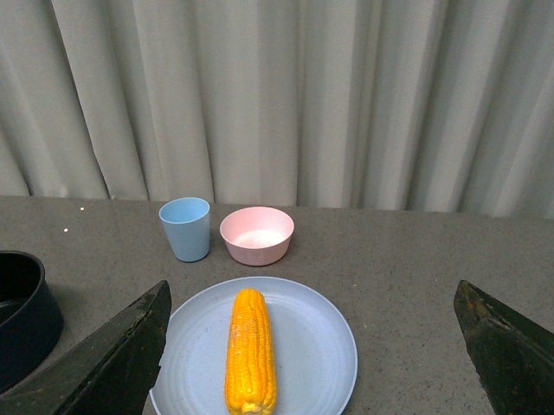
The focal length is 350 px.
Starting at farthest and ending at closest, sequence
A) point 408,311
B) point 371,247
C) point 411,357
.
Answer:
point 371,247
point 408,311
point 411,357

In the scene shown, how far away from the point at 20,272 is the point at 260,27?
0.485 metres

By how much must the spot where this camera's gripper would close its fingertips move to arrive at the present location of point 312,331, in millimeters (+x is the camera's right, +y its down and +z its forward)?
(36, 125, 324)

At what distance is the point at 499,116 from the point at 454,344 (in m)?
0.432

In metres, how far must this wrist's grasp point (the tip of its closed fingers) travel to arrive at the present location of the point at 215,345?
0.347

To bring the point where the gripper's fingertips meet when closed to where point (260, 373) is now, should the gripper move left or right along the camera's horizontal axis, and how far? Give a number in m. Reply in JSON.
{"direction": "left", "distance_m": 0.025}

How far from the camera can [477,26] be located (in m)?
0.530

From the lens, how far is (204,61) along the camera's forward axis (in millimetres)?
587

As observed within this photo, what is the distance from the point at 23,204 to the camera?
2.384 ft

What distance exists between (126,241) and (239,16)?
1.370ft

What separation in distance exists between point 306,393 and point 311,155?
0.439 meters

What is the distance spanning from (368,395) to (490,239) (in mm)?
397

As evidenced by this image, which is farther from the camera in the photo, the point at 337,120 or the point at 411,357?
the point at 337,120

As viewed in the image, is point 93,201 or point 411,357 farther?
point 93,201

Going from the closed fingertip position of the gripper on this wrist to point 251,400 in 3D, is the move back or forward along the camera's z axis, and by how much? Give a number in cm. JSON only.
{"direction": "forward", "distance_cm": 21.2}

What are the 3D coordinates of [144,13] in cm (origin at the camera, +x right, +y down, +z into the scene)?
(-20.5, -30.6, 52.6)

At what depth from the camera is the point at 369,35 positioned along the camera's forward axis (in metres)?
0.563

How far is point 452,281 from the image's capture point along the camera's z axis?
510 millimetres

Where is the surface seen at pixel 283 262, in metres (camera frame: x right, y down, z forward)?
(0.010, 0.081, 0.554)

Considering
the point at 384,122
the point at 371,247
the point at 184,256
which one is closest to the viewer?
the point at 184,256

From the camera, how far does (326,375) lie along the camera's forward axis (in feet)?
1.222

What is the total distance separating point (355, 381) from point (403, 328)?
0.103 m

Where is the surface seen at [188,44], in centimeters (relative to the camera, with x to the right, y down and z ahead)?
(-14.6, -27.4, 56.1)

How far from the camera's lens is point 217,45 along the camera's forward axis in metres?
0.564

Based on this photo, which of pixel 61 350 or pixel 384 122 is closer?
pixel 61 350

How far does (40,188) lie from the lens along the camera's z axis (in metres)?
0.748

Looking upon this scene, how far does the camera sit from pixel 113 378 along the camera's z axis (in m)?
0.071
